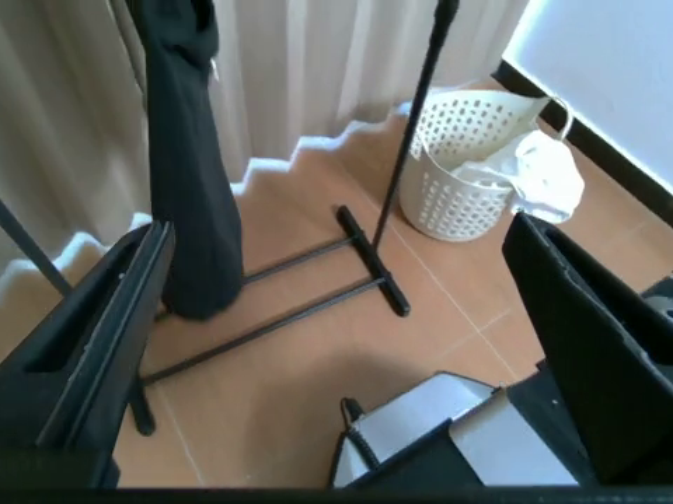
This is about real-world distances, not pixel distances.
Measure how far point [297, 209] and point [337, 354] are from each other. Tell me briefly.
The distance is about 1.8 feet.

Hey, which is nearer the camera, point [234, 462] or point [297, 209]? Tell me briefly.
Pretty sure it's point [234, 462].

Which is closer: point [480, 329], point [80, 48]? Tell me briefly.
It's point [80, 48].

